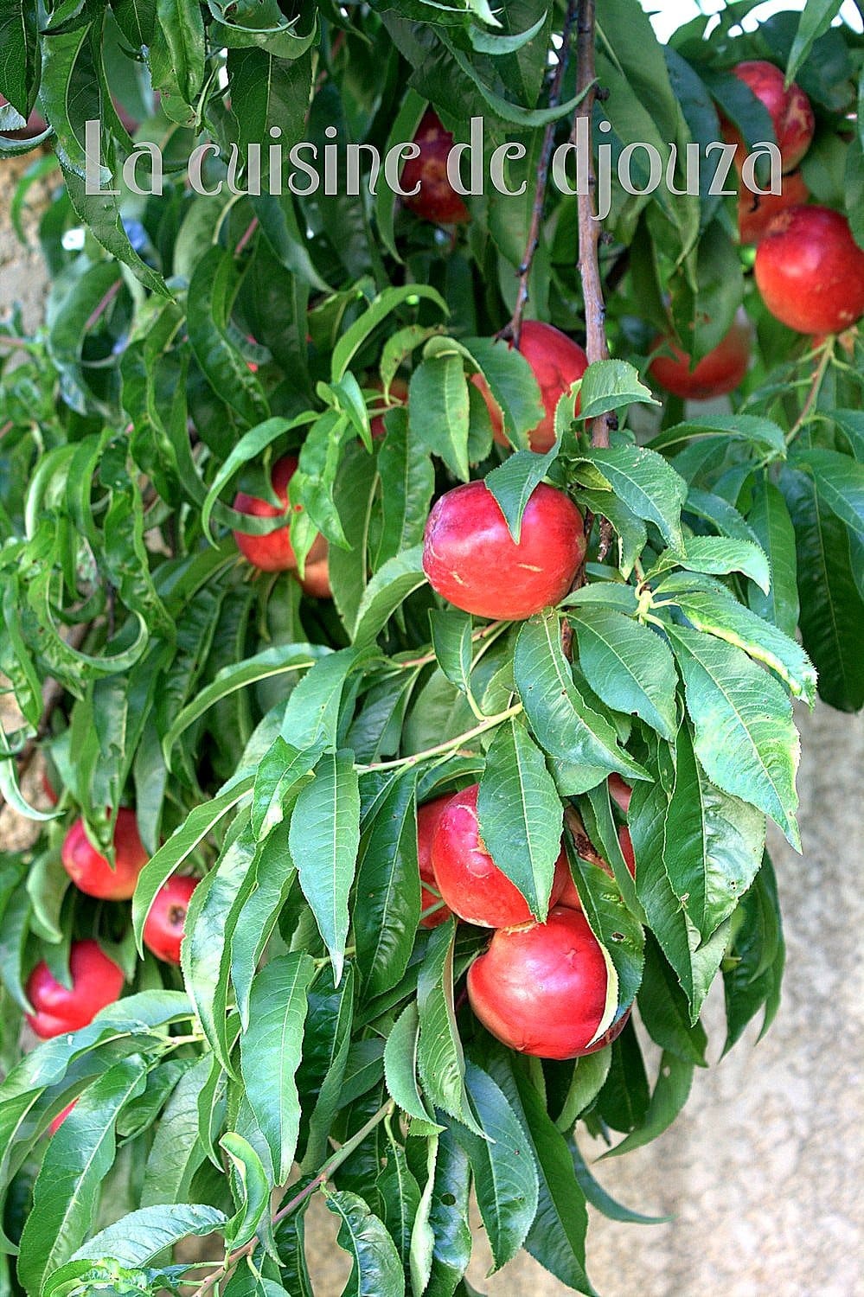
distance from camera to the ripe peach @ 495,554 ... 70.7 centimeters.
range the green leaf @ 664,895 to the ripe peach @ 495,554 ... 14.7 centimeters.
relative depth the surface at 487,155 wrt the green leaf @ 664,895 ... 17.5 centimeters.
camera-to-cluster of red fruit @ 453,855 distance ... 70.7 centimeters.
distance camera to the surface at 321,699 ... 73.9 centimeters.
